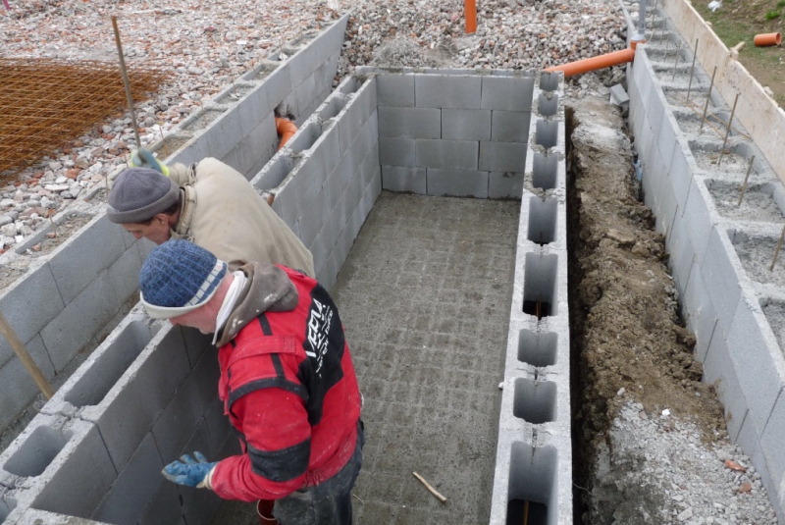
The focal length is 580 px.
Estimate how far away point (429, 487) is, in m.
4.145
